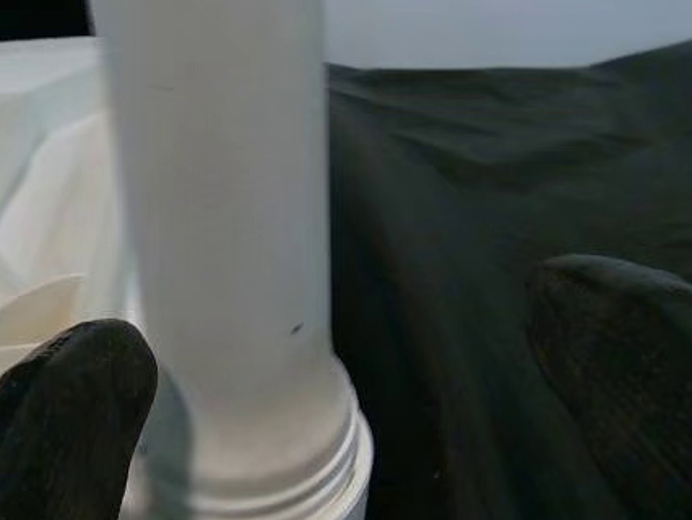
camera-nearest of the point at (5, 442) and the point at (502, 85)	the point at (5, 442)
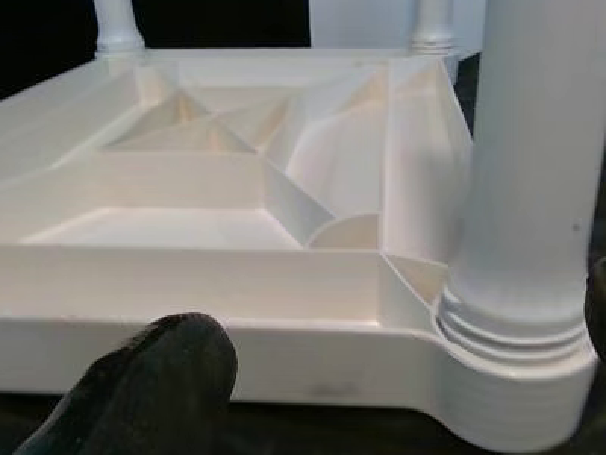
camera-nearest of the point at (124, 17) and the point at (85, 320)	the point at (85, 320)
